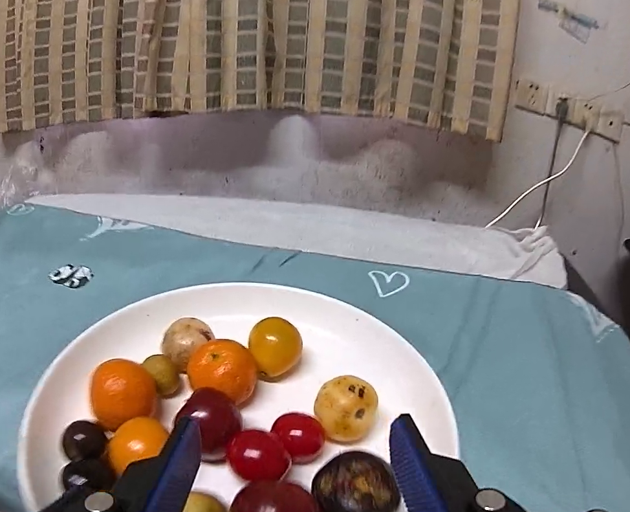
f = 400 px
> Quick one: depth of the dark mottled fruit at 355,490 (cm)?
16.6cm
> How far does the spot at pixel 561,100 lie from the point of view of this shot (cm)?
83.9cm
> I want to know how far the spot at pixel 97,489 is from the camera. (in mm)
150mm
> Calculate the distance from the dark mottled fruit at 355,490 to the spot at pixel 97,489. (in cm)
12.9cm
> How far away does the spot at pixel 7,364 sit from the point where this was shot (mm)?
248mm
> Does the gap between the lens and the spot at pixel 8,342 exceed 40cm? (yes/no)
No
